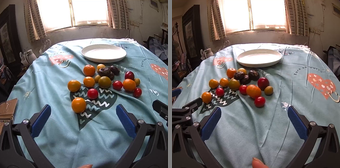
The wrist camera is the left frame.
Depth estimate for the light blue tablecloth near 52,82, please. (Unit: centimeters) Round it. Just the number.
29
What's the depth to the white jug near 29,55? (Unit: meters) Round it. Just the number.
0.83
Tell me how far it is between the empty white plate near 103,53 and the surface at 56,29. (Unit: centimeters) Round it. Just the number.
104
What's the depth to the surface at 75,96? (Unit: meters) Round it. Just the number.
0.24
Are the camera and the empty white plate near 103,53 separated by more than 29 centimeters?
Yes.
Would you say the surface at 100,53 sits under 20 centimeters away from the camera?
No.
